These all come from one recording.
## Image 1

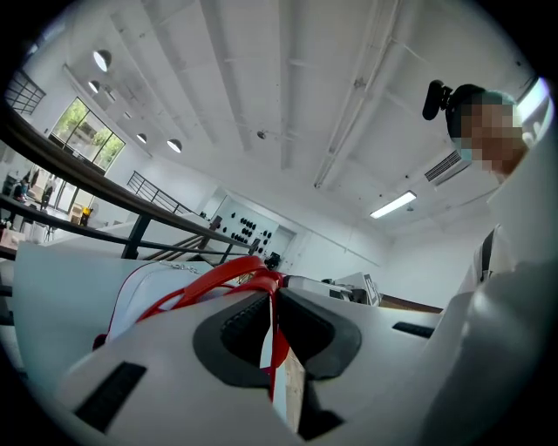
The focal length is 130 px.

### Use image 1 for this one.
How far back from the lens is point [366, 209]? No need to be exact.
12 feet.

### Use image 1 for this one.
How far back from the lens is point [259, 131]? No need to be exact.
8 feet.

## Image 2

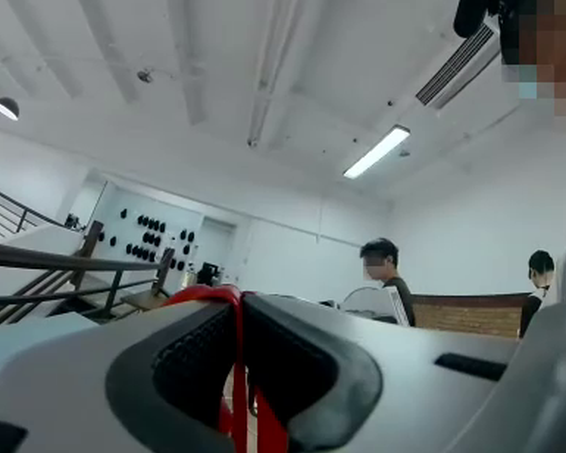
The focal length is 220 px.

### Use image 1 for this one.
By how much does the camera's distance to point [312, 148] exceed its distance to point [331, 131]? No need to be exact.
2 feet.

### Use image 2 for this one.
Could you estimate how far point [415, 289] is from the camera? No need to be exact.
12 feet.

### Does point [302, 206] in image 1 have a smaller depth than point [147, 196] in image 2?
Yes.

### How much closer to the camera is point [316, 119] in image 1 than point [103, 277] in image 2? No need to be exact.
4 feet.

